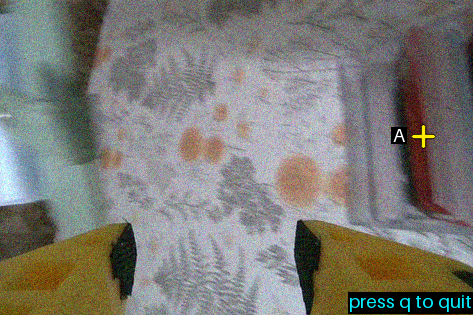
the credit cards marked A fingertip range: 119 millimetres
